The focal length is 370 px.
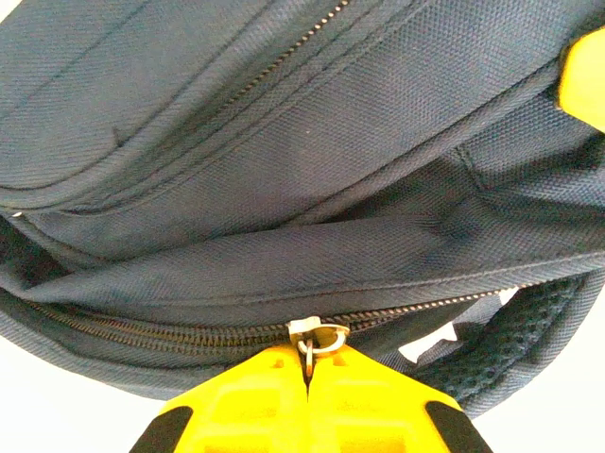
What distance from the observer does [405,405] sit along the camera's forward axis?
6.3cm

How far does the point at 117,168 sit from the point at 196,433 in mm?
67

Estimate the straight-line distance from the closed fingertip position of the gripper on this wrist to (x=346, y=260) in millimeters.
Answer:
28

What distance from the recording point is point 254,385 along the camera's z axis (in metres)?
0.07

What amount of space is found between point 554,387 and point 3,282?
11.67 inches

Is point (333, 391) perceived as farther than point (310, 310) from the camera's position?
No

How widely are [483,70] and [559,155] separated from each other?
0.108ft

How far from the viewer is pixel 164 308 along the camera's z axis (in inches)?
4.23

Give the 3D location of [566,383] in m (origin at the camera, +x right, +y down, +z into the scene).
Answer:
(0.172, 0.103, 0.240)

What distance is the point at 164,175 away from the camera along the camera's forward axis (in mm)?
99

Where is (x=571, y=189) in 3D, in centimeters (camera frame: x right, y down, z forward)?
(6.8, -0.9, 9.3)

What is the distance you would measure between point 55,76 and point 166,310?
6.7 cm

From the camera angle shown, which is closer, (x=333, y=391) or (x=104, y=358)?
(x=333, y=391)

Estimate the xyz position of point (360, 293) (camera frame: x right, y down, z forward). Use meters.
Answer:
(0.015, 0.017, 0.094)

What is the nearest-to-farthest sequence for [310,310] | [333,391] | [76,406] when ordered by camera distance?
[333,391], [310,310], [76,406]

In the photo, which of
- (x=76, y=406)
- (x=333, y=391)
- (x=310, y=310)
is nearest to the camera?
(x=333, y=391)

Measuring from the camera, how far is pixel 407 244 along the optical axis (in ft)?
0.32

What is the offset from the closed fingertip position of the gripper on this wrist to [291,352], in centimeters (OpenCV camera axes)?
(-0.4, -0.6, -0.9)

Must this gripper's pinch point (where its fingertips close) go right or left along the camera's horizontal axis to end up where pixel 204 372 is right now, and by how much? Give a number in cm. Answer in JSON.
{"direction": "left", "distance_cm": 2.9}

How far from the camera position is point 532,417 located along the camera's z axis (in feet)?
0.79

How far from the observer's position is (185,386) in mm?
106

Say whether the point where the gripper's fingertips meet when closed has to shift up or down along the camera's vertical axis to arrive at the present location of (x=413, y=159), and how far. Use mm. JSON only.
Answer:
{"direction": "up", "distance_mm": 52}

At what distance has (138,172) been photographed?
99 millimetres

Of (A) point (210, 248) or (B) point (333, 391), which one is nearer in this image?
(B) point (333, 391)

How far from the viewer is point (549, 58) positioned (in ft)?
0.27

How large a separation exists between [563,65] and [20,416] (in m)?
0.28

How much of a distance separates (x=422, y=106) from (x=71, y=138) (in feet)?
0.28
